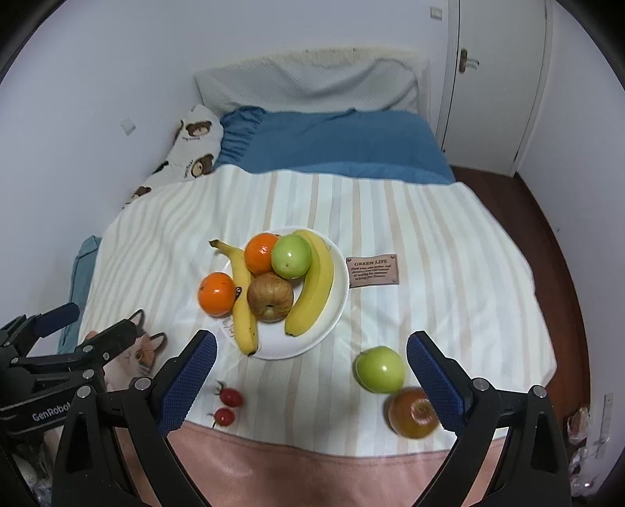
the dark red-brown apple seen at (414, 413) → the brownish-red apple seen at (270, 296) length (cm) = 21.1
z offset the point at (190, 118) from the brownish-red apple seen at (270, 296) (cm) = 79.1
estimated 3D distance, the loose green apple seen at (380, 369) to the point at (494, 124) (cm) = 194.9
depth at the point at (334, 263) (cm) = 32.9
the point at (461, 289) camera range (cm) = 26.7
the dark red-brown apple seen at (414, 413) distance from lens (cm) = 19.4
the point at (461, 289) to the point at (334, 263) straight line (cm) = 17.6
